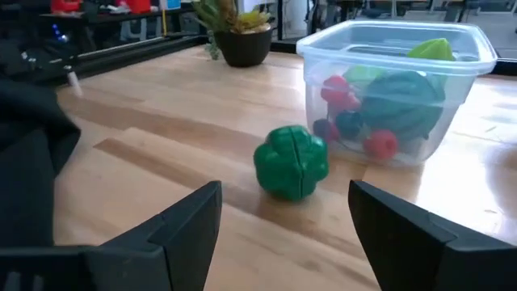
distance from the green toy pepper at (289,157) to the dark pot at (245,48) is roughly 32.4 cm
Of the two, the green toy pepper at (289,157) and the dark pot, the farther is the dark pot.
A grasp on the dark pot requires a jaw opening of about 5.3 cm.
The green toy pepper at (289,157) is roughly 4.0 cm across.
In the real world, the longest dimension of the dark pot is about 8.1 cm.
